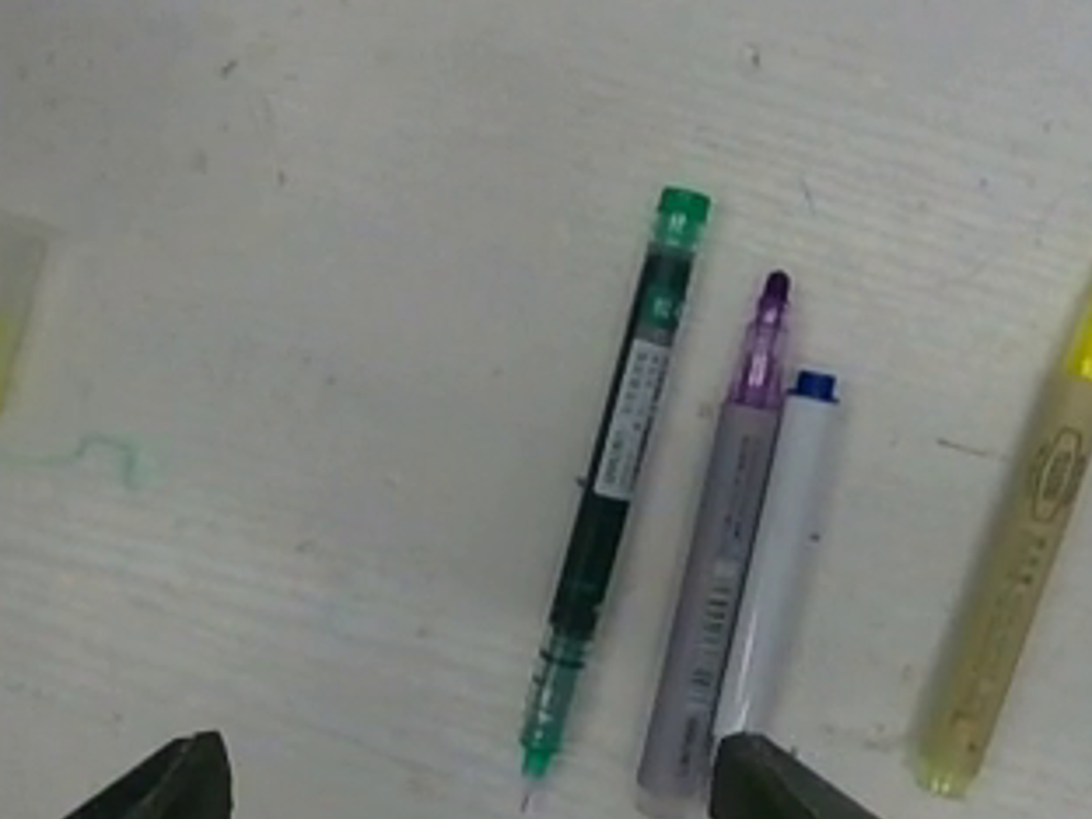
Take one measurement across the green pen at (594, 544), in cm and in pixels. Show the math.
True size ≈ 11.7 cm
Opposite edges: (532, 781), (689, 189)
Size in the image = sqrt((689 - 532)^2 + (781 - 189)^2) = 612 px
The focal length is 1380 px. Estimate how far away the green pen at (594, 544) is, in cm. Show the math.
Depth = focal length * true size / size in the image = 1380 * 11.7 / 612 = 26.4 cm
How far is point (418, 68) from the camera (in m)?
0.265
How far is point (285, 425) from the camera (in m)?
0.276
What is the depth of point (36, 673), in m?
0.291
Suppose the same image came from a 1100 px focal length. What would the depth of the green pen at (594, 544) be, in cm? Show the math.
Depth = focal length * true size / size in the image = 1100 * 11.7 / 612 = 21.0 cm
